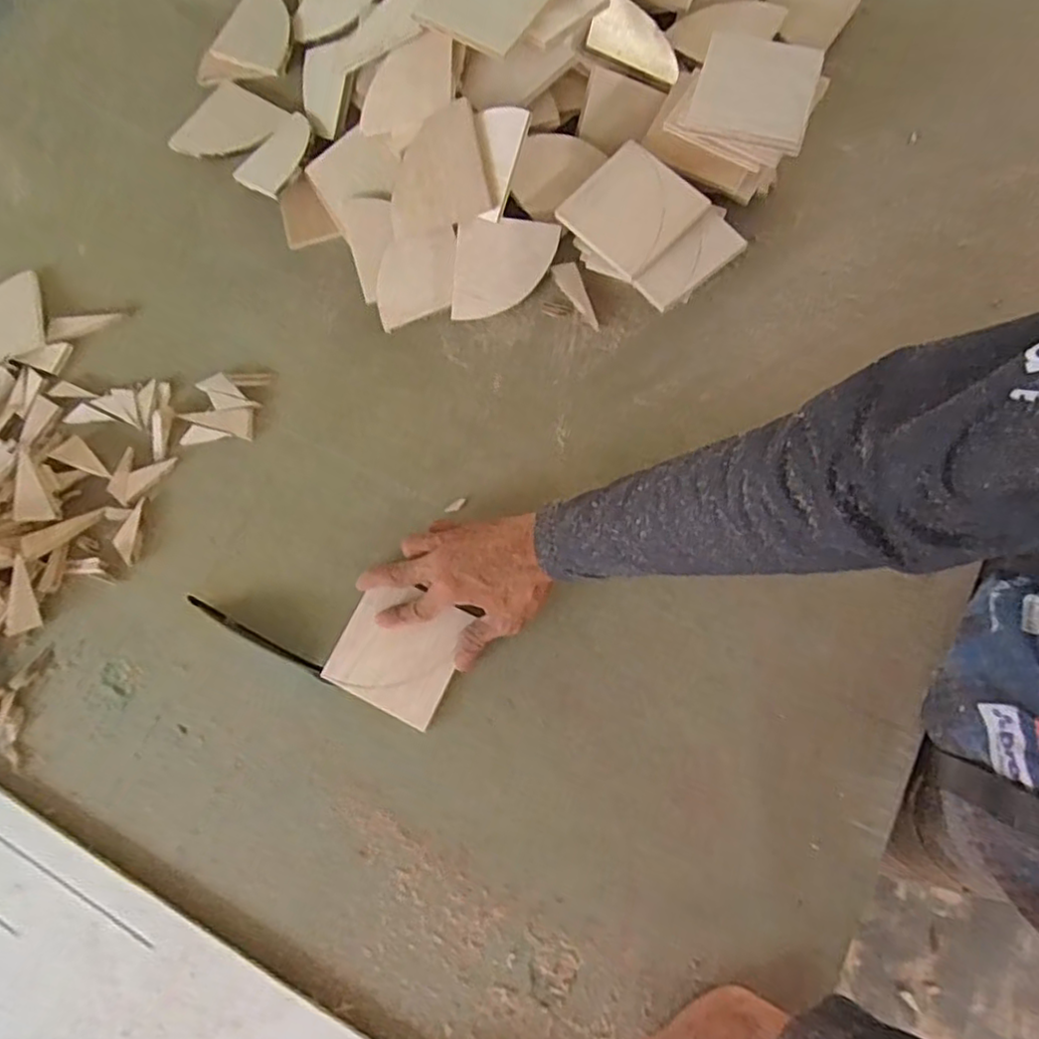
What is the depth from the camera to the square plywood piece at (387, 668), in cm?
56.2
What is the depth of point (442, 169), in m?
0.621
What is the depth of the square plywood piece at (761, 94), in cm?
60.2
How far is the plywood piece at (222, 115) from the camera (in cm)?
74.5
